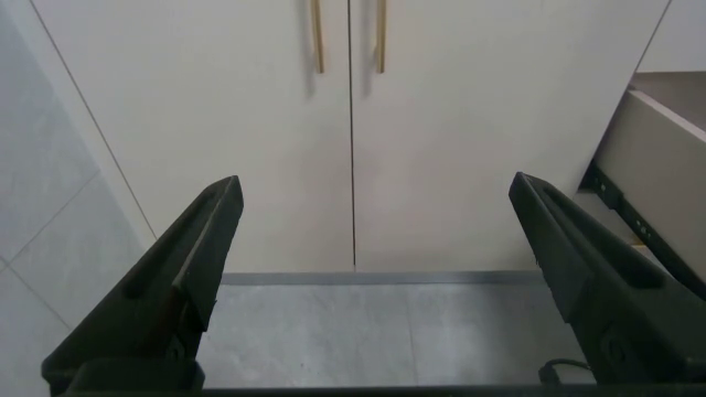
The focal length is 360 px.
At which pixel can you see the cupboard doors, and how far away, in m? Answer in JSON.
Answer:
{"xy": [357, 110], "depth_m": 0.552}

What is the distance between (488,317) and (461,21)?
25.05 inches

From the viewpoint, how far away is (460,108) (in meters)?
0.55

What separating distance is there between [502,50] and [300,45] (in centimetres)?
27.6

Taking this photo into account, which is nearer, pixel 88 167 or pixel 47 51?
pixel 47 51

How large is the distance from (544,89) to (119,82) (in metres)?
0.62

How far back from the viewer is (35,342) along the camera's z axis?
19.97 inches

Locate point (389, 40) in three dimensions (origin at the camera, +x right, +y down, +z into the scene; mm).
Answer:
(50, -218, 485)

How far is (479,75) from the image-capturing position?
517mm

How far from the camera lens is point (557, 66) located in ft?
1.67

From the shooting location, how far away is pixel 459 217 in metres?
0.69

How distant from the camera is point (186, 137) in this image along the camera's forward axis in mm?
580

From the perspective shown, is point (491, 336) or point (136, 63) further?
point (491, 336)

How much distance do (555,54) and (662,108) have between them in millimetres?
170

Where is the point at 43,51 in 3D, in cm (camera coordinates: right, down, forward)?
(-42.9, -21.0, 49.8)

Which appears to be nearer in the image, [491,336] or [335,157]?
[335,157]

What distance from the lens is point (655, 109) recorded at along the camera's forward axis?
50.1cm

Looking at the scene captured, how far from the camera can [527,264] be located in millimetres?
782
